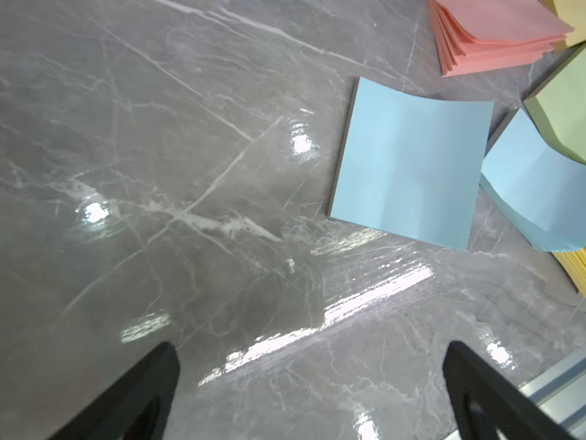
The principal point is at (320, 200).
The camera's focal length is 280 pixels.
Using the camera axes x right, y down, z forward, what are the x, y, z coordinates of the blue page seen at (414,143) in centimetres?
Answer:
(6.0, -3.1, 16.5)
